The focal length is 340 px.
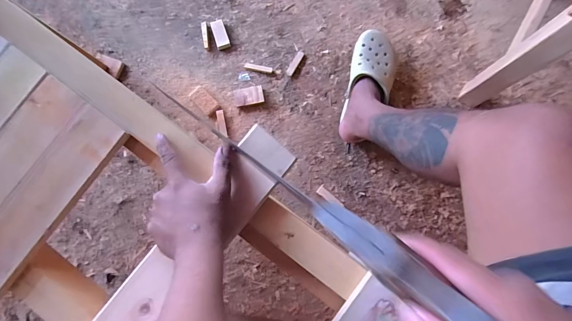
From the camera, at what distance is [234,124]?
892 millimetres

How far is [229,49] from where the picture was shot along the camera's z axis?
3.053 feet

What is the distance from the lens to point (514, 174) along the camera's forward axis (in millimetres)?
370

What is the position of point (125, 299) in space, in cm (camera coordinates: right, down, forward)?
(-21.4, 18.5, 45.0)

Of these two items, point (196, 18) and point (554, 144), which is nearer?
point (554, 144)

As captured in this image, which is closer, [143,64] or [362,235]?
[362,235]

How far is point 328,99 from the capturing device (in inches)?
35.43

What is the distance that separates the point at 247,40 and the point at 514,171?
2.453ft

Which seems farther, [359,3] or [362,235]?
[359,3]

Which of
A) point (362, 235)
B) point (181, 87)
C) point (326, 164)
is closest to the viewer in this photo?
point (362, 235)

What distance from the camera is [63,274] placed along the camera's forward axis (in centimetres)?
48.7

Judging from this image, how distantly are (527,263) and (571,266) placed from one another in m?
0.03

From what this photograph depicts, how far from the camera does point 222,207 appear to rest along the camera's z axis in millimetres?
417

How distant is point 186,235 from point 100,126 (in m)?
0.22

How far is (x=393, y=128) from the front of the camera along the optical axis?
616 mm

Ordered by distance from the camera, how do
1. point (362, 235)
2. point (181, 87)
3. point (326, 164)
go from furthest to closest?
point (181, 87)
point (326, 164)
point (362, 235)

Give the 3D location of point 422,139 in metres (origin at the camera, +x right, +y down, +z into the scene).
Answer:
(0.214, -0.033, 0.534)

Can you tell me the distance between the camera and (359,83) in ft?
2.60

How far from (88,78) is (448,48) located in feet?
2.78

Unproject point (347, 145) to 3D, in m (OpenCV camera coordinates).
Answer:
(0.159, -0.039, 0.876)

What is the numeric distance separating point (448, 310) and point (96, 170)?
1.500 feet

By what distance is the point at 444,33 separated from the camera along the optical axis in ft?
3.00

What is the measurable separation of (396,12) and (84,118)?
0.82 m
